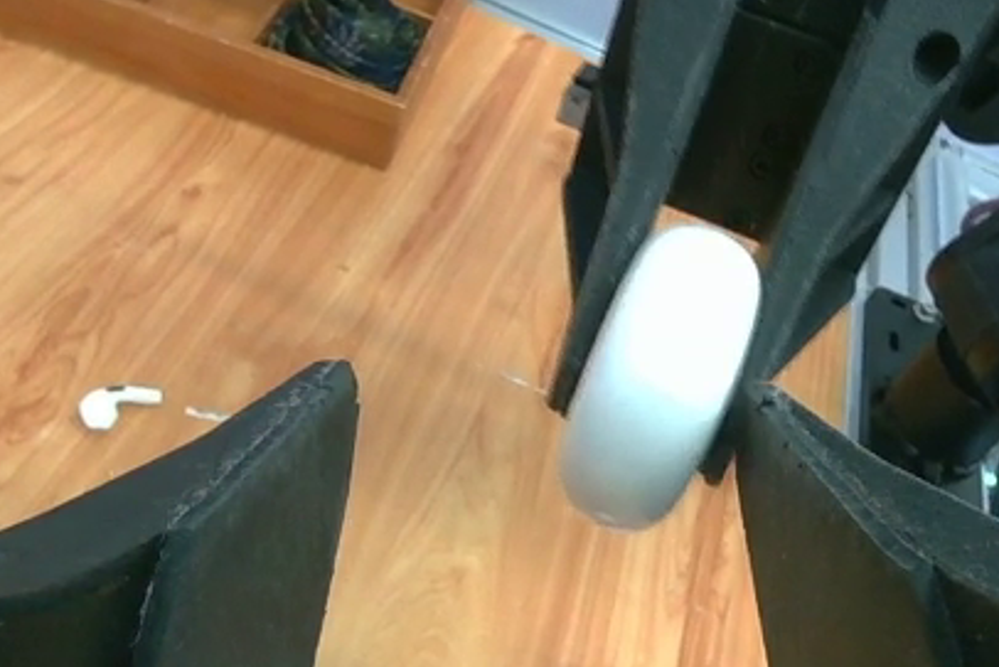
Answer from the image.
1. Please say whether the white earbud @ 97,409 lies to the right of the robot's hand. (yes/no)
No.
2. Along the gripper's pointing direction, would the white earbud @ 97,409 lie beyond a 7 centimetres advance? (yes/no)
Yes.
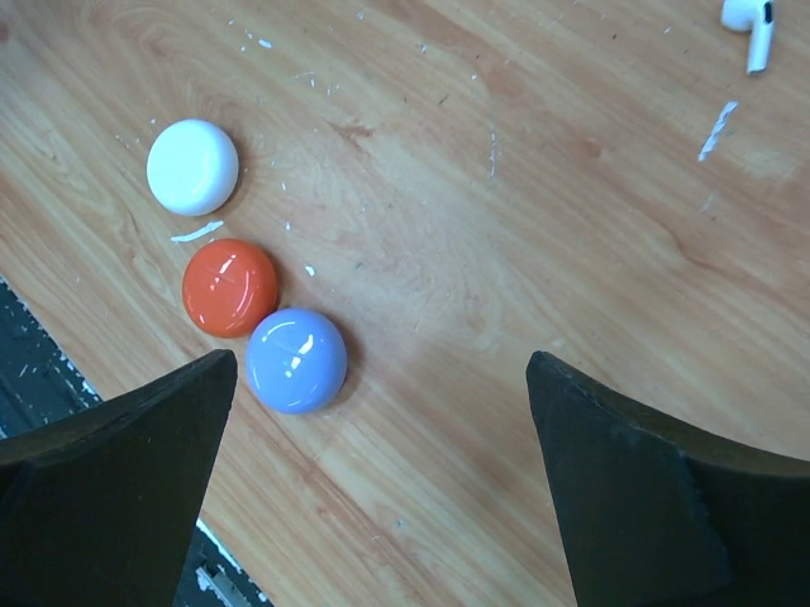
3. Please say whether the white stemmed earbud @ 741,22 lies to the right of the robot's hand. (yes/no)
Yes.
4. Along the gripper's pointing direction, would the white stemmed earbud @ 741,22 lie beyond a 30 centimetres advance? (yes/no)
No.
